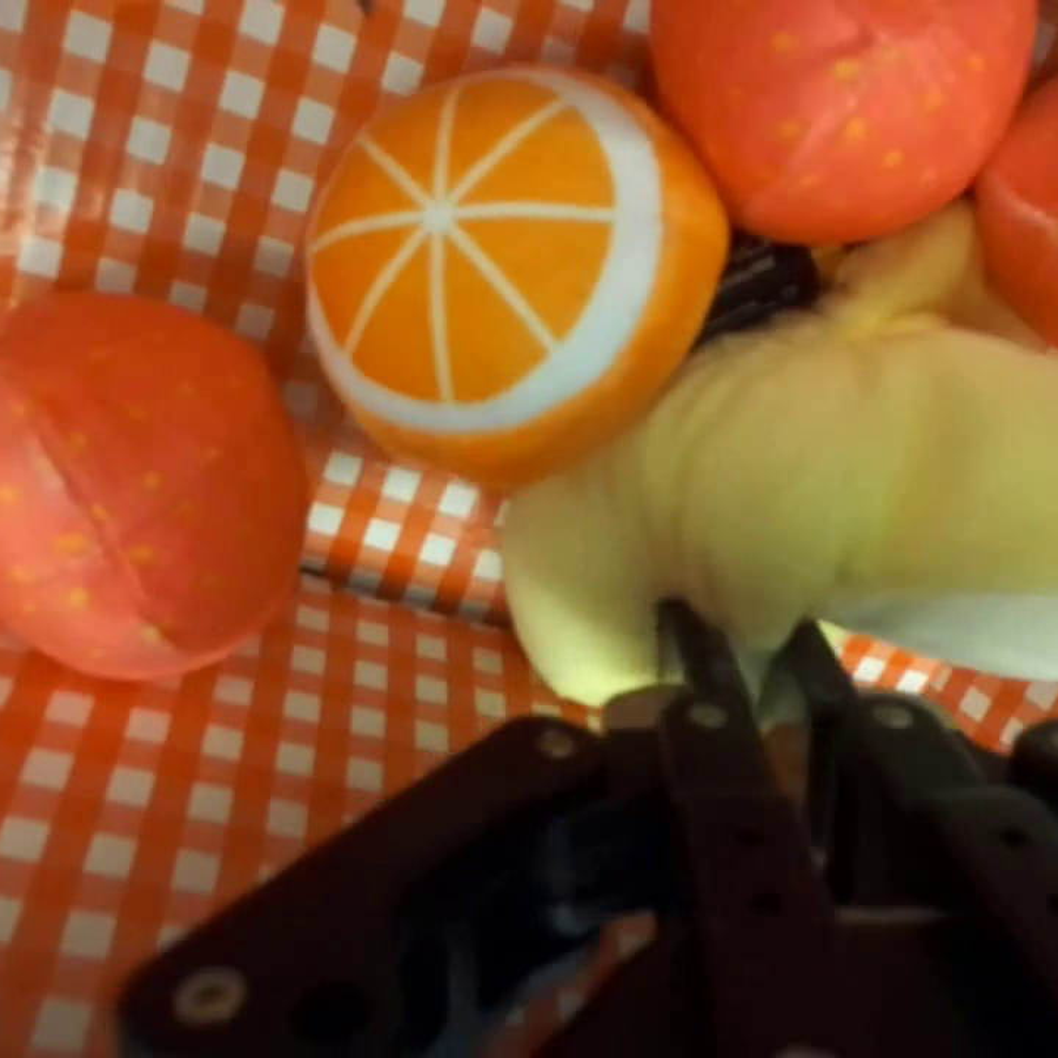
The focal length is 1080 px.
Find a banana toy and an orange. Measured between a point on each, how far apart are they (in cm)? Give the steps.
Banana toy: pixel (955, 472), depth: about 14.5 cm
Orange: pixel (513, 281), depth: about 13.3 cm
Offset across the image: about 6.4 cm
Depth offset = 14.5 - 13.3 = 1.2 cm
Straight-line distance = sqrt(offset across the image^2 + depth offset^2) = sqrt(6.4^2 + 1.2^2) = 6.5 cm
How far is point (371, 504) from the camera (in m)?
0.20
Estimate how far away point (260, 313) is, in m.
0.17
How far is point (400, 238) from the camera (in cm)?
13.5
